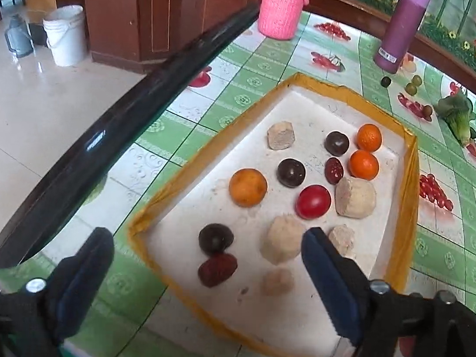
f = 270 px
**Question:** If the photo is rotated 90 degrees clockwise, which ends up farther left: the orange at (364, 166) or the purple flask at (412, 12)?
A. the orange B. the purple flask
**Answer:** A

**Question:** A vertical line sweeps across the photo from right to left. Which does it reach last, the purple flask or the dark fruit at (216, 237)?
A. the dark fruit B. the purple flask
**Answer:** A

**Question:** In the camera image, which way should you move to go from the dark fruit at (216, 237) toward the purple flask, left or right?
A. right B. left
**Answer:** A

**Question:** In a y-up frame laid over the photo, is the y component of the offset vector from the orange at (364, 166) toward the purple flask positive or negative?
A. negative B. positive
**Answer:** B

